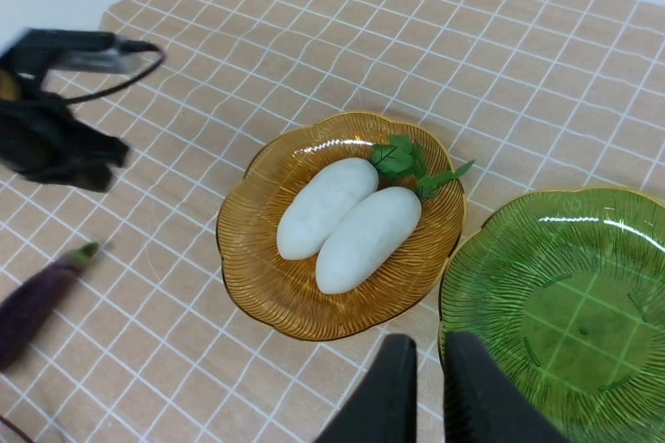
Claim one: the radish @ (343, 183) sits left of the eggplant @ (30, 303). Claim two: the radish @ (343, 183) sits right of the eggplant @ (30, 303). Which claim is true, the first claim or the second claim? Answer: the second claim
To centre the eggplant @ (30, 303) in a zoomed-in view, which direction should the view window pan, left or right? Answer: left
